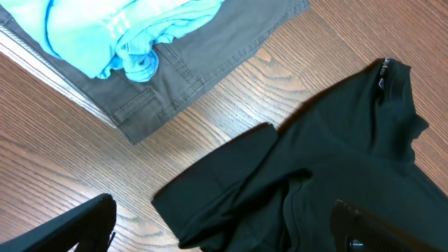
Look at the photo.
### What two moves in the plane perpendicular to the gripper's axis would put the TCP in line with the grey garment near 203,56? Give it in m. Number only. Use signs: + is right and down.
-0.022, -0.034

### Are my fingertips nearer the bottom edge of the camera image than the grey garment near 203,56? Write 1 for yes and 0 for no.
1

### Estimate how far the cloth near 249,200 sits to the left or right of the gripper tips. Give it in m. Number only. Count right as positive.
0.034

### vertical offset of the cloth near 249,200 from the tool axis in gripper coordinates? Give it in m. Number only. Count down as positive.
0.158

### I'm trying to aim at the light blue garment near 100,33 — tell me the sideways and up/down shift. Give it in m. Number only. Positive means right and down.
-0.110, -0.058

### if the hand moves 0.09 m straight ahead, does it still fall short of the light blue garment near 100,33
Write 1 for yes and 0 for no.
1

